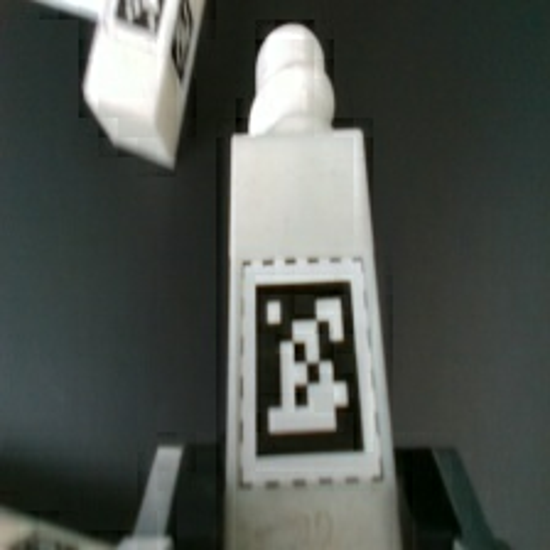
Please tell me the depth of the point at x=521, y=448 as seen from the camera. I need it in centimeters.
That's 17.9cm.

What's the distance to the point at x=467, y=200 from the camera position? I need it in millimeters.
Somewhere near 195mm.

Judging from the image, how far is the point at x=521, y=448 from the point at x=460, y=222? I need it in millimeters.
It comes to 65mm.

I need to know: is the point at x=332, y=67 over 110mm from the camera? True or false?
True

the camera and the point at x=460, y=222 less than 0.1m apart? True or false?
False

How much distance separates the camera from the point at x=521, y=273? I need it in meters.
It's about 0.190m away.

